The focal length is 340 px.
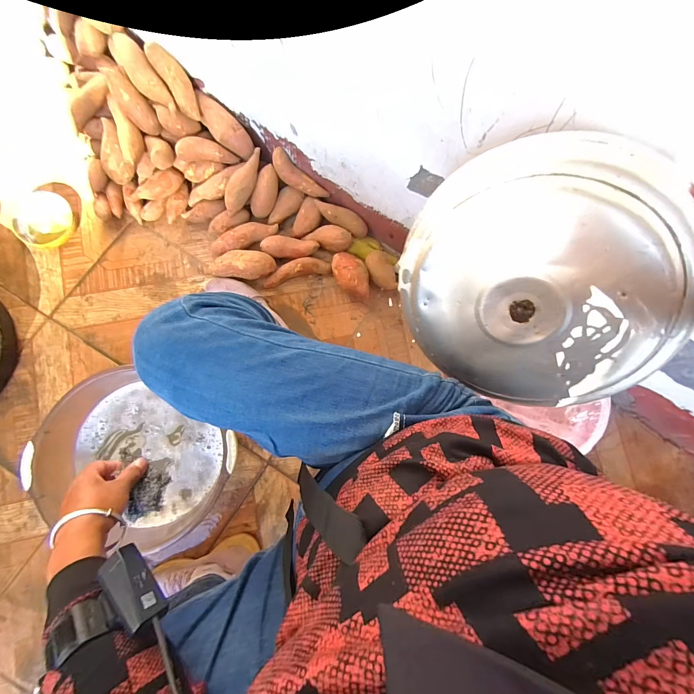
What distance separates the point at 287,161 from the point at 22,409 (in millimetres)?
809

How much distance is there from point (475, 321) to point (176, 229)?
0.753m

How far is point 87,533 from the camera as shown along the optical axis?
354 mm

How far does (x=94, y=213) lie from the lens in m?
0.817

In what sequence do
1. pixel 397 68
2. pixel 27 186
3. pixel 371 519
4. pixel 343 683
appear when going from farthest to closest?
pixel 27 186, pixel 397 68, pixel 371 519, pixel 343 683

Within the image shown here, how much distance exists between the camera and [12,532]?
0.703 meters

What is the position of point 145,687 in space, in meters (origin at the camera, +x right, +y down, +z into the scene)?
(-0.163, 0.276, 0.271)

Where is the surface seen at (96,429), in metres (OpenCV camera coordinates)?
(-0.510, 0.168, 0.682)

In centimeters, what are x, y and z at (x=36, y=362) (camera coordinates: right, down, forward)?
(-69.8, 3.5, 75.5)

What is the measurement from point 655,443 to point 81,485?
1209 millimetres

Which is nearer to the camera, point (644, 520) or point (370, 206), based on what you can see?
point (644, 520)

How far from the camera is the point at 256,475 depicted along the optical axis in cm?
75.9

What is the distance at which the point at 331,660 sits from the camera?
156 millimetres

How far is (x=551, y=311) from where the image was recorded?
38.1 centimetres

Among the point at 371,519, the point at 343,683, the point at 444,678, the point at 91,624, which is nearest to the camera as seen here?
the point at 444,678

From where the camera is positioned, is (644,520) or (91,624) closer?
(644,520)

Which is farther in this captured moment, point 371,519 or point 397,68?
point 397,68

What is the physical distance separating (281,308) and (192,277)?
22.5 centimetres

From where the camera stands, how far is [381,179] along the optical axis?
66.9cm

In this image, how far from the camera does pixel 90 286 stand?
0.792 meters

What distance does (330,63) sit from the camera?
56.1 centimetres

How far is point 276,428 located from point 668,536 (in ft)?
0.995

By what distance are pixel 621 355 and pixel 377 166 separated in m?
0.509
